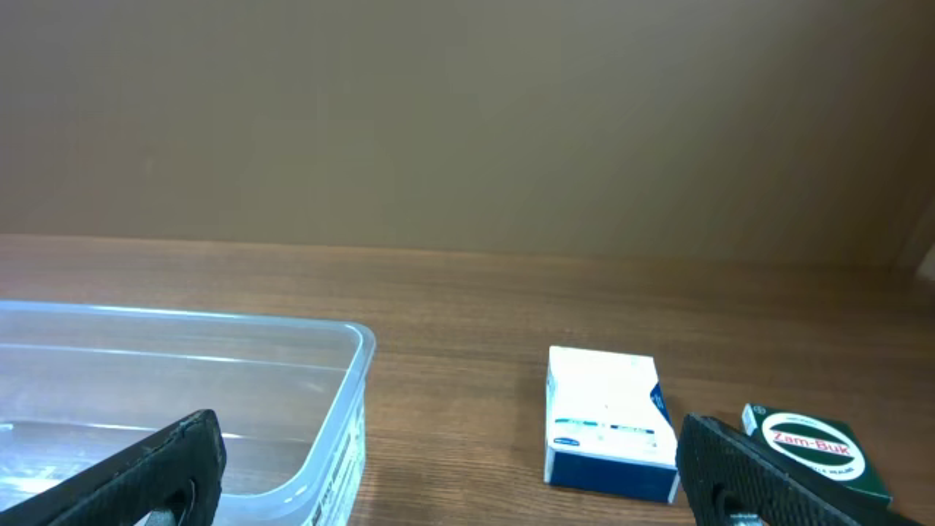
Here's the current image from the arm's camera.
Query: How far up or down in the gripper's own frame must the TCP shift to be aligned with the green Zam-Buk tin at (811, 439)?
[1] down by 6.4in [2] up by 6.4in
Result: 1
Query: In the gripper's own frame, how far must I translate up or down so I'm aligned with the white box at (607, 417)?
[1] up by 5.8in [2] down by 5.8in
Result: 2
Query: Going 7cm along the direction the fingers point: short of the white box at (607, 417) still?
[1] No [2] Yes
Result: 2
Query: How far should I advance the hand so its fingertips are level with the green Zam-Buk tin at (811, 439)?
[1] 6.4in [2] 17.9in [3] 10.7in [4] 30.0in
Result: 1
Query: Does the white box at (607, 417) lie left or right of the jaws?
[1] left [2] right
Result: 2
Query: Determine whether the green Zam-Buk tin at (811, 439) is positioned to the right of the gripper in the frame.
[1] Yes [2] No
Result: 1
